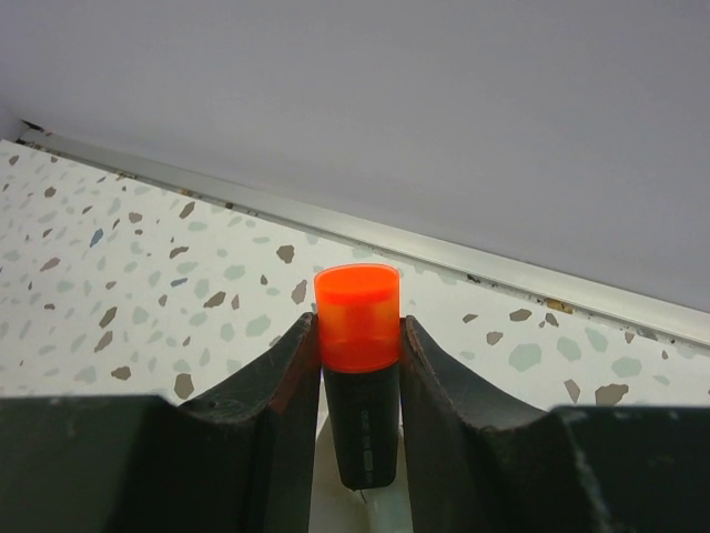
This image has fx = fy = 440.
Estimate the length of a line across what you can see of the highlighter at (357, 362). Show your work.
Physical size ≈ 7.4 cm
Opposite edges: (356, 264), (360, 489)
Size in the image = √((360 − 356)² + (489 − 264)²) = 225 px
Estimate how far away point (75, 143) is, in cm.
56.7
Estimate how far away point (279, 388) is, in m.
0.08
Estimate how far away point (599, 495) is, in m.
0.03
